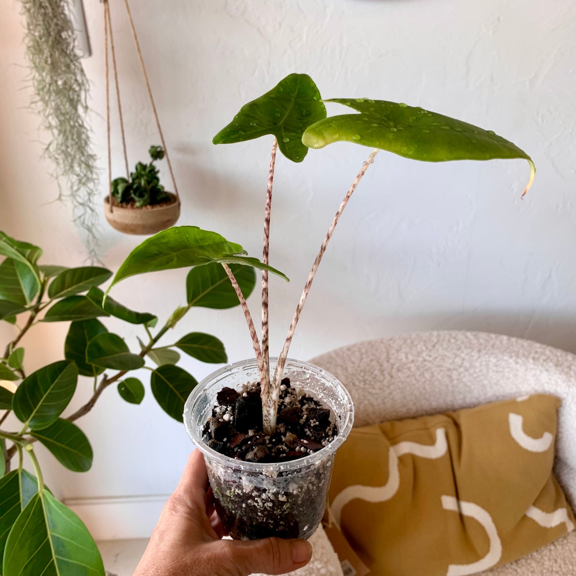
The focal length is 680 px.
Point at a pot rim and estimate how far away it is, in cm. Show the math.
Position in the image: (272, 464)
Edges: (183, 423), (353, 421)
Size in pixels = √((353 − 183)² + (423 − 421)²) = 170 px
True size ≈ 11.5 cm
Depth = focal length × true size ÷ size in pixels = 680 × 11.5 ÷ 170 = 46.0 cm
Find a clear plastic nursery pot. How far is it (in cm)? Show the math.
Position in the image: (270, 482)
Edges: (266, 536), (272, 358)
Size in pixels = √((272 − 266)² + (536 − 358)²) = 178 px
True size ≈ 12.4 cm
Depth = focal length × true size ÷ size in pixels = 680 × 12.4 ÷ 178 = 47.4 cm
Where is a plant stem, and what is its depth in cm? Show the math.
Position in the image: (265, 293)
Edges: (269, 420), (274, 139)
Size in pixels = √((274 − 269)² + (420 − 139)²) = 281 px
True size ≈ 18.9 cm
Depth = focal length × true size ÷ size in pixels = 680 × 18.9 ÷ 281 = 45.7 cm
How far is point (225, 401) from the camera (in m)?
0.503
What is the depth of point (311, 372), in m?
0.545
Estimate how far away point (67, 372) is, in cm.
57.2
